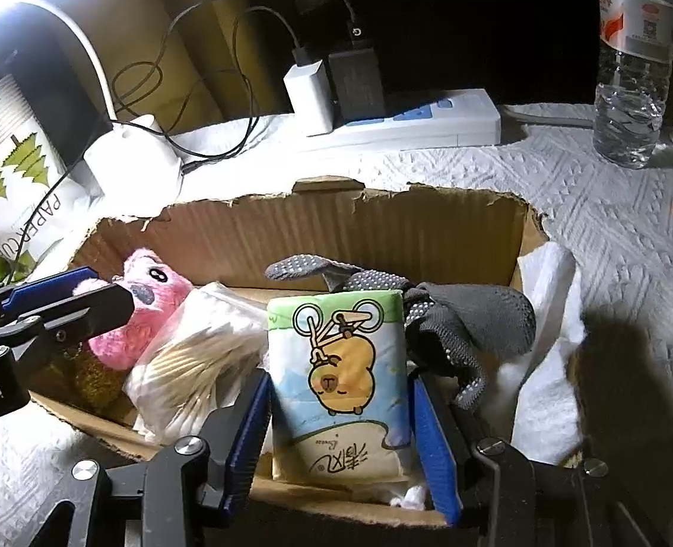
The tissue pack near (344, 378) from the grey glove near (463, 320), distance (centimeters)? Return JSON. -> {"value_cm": 4.2}
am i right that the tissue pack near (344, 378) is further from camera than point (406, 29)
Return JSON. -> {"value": false}
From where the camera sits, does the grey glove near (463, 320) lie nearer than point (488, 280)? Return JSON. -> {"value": true}
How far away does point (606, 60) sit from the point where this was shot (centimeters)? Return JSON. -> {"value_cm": 19.3}
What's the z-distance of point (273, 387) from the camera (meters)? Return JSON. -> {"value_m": 0.114}
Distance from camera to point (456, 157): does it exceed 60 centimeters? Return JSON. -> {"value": false}
